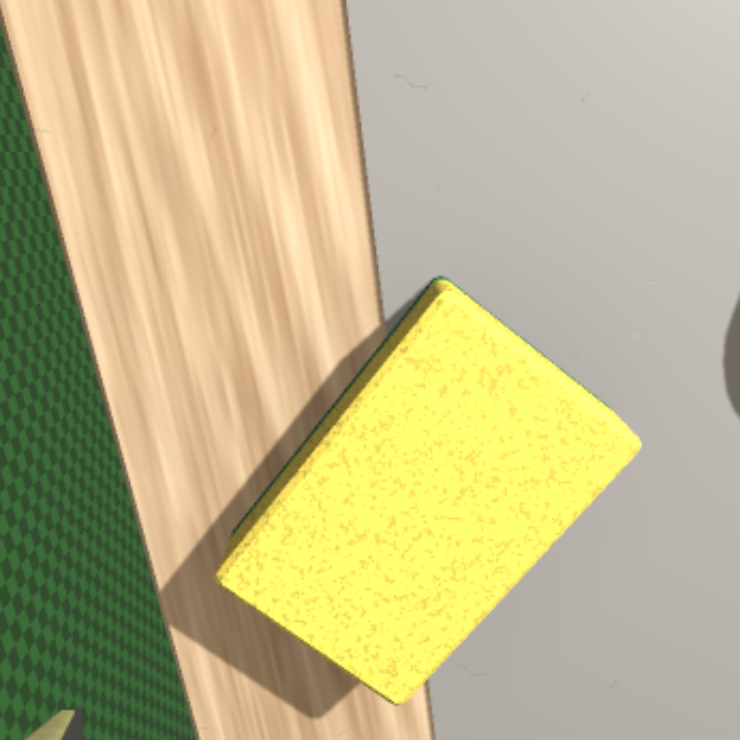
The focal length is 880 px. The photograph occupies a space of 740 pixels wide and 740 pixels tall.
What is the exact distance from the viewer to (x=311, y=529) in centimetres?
22.5

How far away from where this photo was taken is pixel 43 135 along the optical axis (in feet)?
0.77

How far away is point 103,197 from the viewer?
0.24m

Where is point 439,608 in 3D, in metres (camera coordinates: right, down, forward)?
(0.018, 0.063, 0.230)

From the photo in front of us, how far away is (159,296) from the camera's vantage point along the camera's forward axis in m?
0.24

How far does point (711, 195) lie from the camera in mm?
235

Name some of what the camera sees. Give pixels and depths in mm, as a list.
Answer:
- sponge (424,495): 222 mm

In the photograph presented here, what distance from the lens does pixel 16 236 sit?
0.81 metres

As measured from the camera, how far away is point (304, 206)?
238 millimetres

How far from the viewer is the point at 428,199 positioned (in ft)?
0.77

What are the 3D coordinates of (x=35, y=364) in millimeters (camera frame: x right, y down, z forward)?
(-309, -5, 803)
